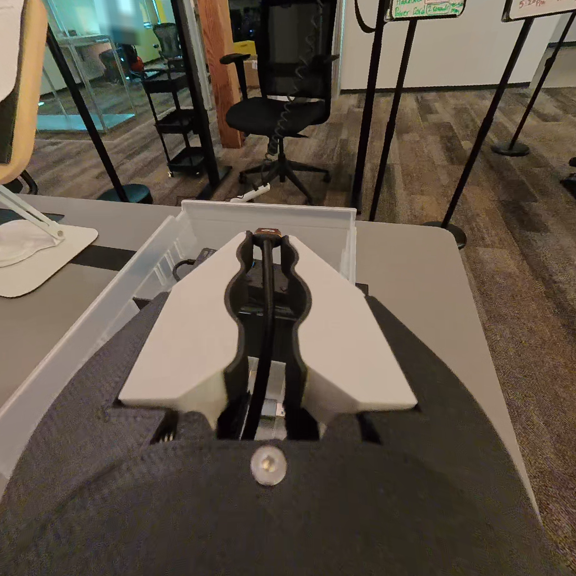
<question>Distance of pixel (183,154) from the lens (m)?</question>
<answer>2.36 m.</answer>
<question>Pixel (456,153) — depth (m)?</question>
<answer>2.34 m.</answer>
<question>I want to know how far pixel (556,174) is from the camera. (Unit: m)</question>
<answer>2.04 m.</answer>
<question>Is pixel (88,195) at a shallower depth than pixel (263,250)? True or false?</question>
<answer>False.</answer>
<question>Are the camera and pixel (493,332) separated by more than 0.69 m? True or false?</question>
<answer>True.</answer>
